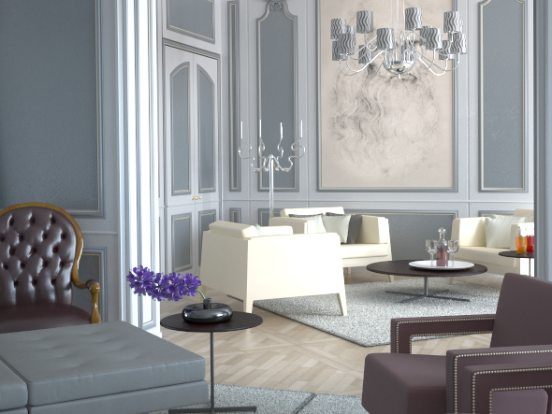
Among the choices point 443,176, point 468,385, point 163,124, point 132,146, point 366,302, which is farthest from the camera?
point 443,176

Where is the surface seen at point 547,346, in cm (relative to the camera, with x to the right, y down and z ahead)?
(81, 42, 251)

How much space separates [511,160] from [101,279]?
4140mm

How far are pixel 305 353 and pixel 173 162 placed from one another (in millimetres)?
3007

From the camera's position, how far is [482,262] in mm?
6389

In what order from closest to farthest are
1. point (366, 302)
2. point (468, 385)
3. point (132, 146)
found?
point (468, 385) < point (132, 146) < point (366, 302)

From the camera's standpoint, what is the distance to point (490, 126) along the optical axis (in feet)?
23.6

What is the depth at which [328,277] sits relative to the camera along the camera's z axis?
5.42m

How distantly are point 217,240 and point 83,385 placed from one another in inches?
120

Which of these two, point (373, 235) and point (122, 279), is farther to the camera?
point (373, 235)

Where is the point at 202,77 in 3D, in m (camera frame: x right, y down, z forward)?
(-0.68, -1.20, 7.61)

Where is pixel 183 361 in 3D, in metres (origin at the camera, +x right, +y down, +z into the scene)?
(-0.31, 0.51, 2.78)

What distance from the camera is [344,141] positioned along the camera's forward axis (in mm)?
7641

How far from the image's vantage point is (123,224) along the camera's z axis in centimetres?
433

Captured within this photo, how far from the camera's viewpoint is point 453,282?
6893 mm

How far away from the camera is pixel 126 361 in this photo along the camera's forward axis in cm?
278

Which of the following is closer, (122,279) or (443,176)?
(122,279)

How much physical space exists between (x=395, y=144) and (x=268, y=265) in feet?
8.83

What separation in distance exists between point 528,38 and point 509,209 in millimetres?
1472

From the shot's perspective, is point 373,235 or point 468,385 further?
point 373,235

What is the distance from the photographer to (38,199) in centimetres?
448

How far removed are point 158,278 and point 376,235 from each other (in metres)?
3.83

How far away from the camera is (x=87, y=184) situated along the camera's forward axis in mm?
4374
